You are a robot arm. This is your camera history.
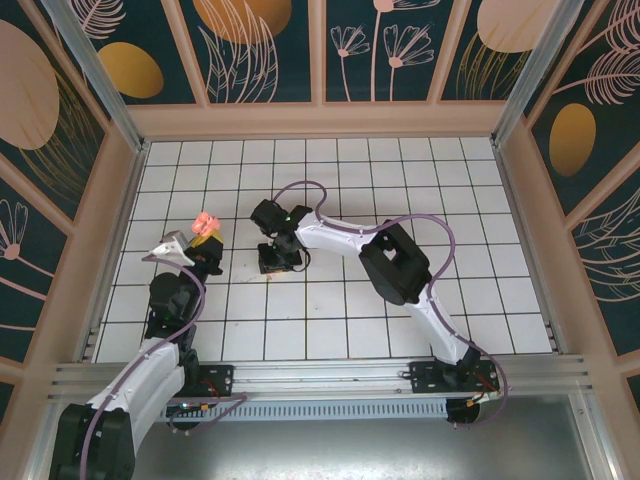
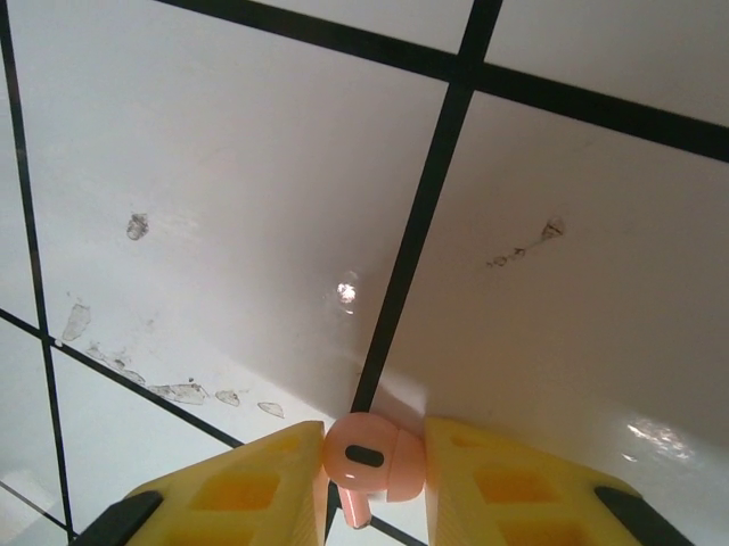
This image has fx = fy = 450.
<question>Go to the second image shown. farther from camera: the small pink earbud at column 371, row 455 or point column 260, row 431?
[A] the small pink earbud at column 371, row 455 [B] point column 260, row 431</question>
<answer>[B]</answer>
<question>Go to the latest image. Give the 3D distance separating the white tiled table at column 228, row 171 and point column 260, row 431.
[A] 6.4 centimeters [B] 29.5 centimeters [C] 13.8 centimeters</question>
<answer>[A]</answer>
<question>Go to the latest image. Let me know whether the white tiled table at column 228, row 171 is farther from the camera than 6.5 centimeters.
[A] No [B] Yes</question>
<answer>[B]</answer>
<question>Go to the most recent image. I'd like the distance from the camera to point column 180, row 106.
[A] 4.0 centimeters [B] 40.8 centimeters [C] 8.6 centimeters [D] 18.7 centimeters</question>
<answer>[C]</answer>
